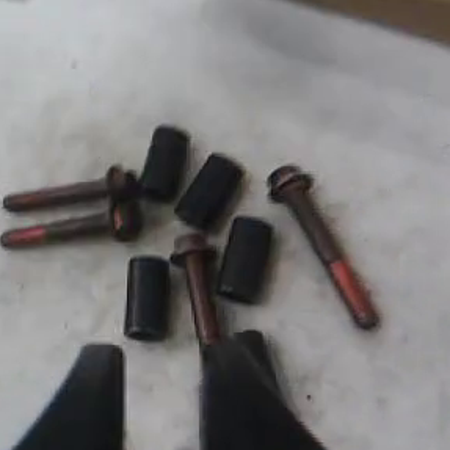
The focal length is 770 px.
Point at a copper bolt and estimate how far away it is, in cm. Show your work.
Position in the image: (292, 184)
Endpoints: (279, 170), (379, 318)
Span in the image = √((379 - 279)² + (318 - 170)²) = 179 px
Real span ≈ 7.3 cm
Distance = focal length × real span / span in the image = 770 × 7.3 / 179 = 31.4 cm
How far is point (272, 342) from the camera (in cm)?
30.9
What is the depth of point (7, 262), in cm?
38.0
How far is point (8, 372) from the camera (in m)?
0.349
